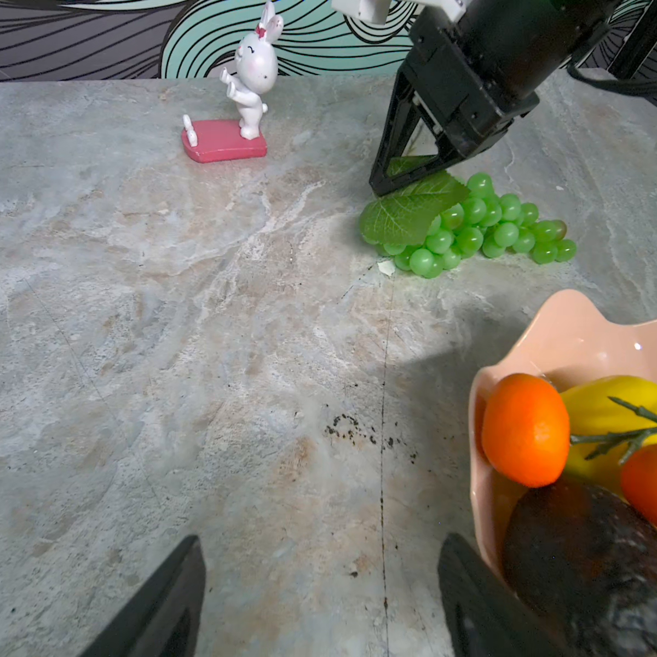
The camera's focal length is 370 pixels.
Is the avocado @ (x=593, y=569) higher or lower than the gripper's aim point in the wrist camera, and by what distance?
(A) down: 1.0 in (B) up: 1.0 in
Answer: (A)
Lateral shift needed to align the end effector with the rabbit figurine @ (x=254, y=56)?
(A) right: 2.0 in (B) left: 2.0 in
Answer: (B)
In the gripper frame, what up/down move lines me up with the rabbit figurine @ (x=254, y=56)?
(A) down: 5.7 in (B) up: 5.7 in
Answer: (B)
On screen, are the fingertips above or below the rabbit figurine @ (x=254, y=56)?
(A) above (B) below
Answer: (B)
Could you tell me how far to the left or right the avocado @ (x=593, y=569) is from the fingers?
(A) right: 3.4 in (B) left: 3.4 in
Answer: (A)
